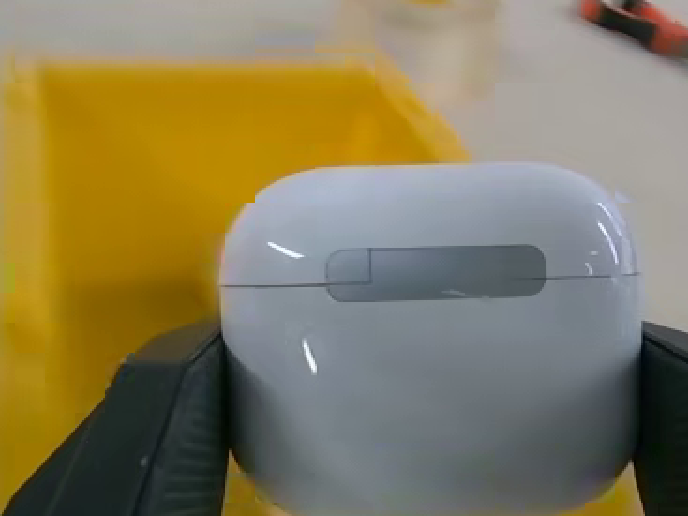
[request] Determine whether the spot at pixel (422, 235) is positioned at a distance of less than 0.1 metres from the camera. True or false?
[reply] True.
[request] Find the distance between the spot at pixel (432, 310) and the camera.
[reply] Approximately 0.085 metres.
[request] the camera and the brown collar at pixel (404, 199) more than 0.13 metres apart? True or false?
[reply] Not in frame.
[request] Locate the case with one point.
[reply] (432, 359)
